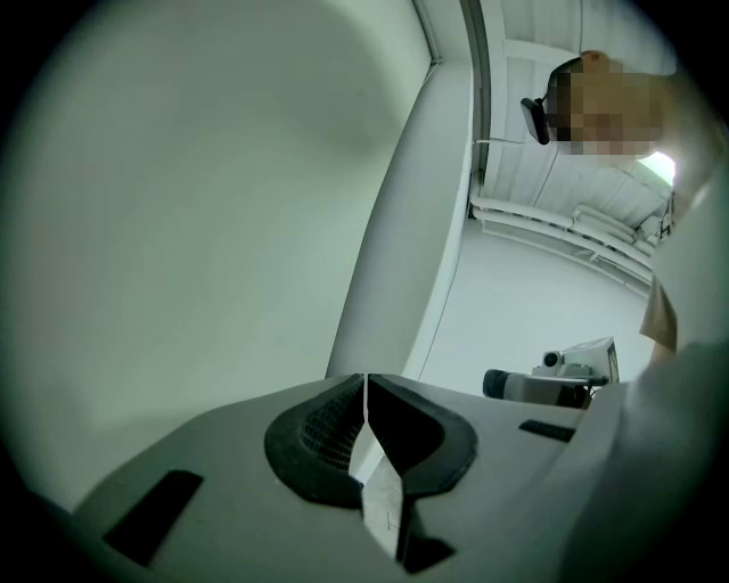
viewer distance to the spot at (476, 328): 4.7 ft
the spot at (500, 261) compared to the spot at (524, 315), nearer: The spot at (524, 315)
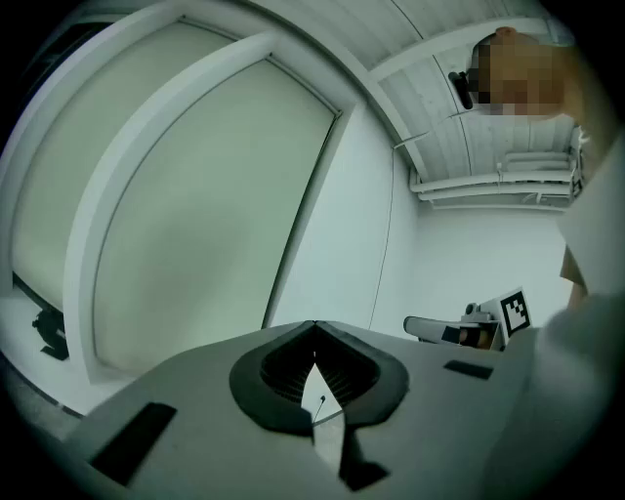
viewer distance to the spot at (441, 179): 4.9 ft
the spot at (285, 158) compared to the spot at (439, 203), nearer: The spot at (285, 158)
